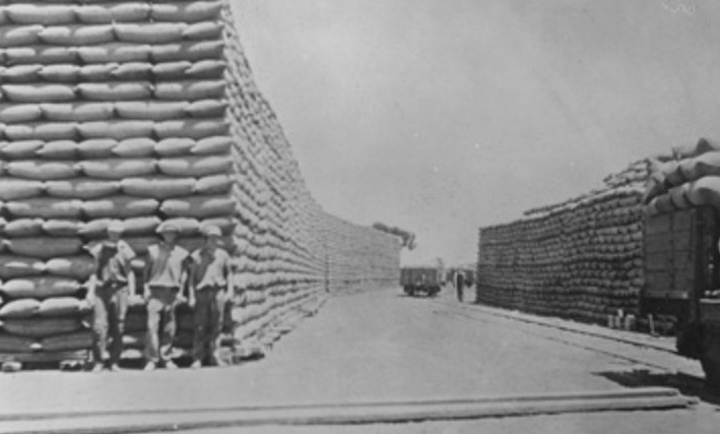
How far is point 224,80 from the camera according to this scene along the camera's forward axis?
18.2ft

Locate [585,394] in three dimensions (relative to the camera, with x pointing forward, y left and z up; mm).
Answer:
(5098, -1468, -1157)

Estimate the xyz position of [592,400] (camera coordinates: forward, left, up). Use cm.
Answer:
(502, -149, -118)

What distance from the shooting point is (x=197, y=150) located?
5522mm

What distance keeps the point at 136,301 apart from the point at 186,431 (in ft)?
4.80

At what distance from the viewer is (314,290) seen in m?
15.4

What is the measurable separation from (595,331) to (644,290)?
184 inches

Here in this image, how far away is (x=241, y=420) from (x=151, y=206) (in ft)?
6.13

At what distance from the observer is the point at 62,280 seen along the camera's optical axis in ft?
17.9

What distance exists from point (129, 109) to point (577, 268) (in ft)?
33.1

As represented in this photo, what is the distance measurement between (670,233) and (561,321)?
25.3 feet

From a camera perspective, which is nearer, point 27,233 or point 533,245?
point 27,233

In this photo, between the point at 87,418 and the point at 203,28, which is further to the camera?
the point at 203,28

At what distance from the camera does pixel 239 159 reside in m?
5.90

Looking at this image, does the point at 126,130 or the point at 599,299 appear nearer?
the point at 126,130

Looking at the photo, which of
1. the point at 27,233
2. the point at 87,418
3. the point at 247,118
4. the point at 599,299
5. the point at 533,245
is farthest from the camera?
the point at 533,245

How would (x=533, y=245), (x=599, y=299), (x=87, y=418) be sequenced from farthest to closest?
(x=533, y=245), (x=599, y=299), (x=87, y=418)

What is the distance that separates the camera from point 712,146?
565 centimetres

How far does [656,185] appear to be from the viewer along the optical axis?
250 inches

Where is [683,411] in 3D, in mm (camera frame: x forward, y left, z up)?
(4923, -2035, -1218)

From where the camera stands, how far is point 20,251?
542 cm

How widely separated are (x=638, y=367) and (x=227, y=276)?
379 cm

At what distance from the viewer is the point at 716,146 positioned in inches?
222
